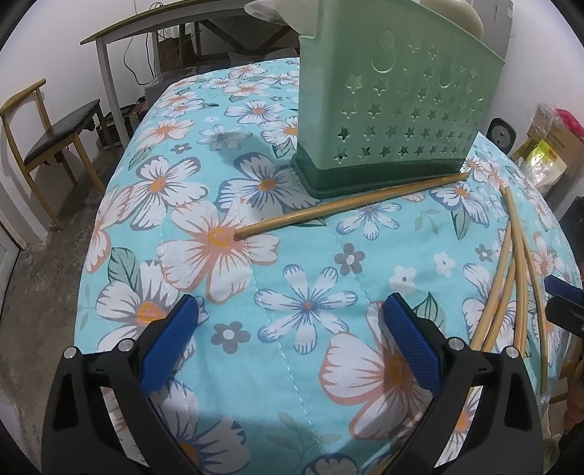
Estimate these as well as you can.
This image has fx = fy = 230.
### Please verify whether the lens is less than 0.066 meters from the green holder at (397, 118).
no

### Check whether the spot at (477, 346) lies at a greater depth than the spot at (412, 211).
no

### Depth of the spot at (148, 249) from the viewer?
approximately 0.116 meters

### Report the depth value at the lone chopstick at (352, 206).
approximately 0.149 meters

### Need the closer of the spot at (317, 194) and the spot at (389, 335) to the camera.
the spot at (389, 335)

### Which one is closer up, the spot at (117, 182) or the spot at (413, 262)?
the spot at (413, 262)

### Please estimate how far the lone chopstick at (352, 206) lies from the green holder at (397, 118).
approximately 0.069 meters

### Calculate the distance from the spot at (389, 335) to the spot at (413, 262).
approximately 0.049 meters

